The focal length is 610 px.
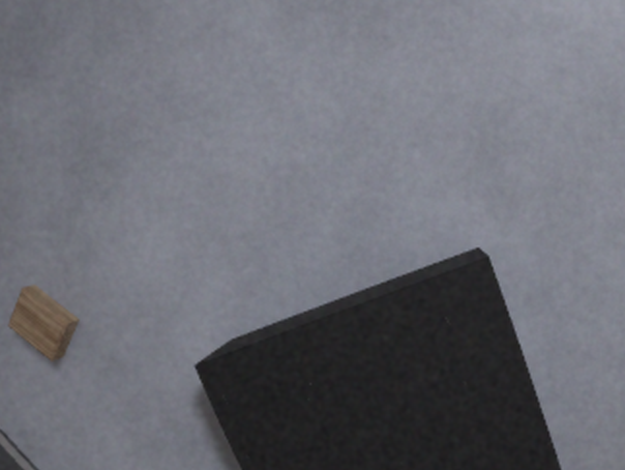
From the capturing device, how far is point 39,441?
27.4 cm

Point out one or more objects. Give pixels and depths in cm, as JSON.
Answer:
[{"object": "box", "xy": [397, 436], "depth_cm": 19.5}]

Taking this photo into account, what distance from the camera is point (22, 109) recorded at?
10.44 inches

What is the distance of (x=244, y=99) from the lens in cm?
24.4

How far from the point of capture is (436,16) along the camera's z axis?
0.228 meters
